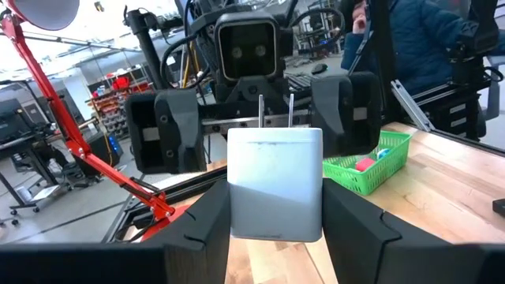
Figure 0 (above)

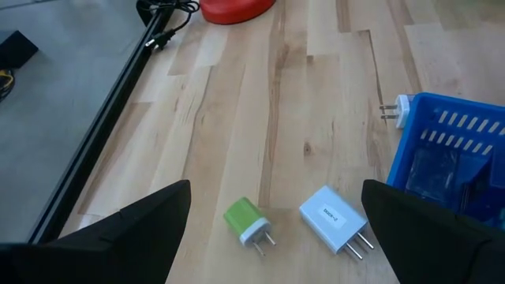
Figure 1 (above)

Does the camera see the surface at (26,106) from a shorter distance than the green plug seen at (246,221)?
no

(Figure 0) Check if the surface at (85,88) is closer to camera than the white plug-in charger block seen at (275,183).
no

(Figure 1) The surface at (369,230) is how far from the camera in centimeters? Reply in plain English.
It's 22.2 cm away.

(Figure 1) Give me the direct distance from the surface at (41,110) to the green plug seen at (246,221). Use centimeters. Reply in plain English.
Approximately 244.7 cm.

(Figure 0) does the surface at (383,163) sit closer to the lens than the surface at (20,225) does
yes

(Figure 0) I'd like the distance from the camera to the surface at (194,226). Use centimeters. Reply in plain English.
I'd say 6.6 cm.

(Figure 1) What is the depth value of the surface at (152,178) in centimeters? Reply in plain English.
Roughly 30.6 cm from the viewpoint.

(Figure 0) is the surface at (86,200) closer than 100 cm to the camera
no

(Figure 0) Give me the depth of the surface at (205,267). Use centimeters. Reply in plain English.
Around 6.4 cm.

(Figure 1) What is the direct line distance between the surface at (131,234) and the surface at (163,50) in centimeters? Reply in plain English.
Best guess: 44.7 cm.

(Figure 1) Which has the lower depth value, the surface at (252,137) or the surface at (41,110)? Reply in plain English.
I'd say the surface at (252,137).

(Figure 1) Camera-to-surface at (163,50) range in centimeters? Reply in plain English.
It's 44.9 cm away.

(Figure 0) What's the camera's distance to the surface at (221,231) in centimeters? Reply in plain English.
Roughly 8.0 cm.

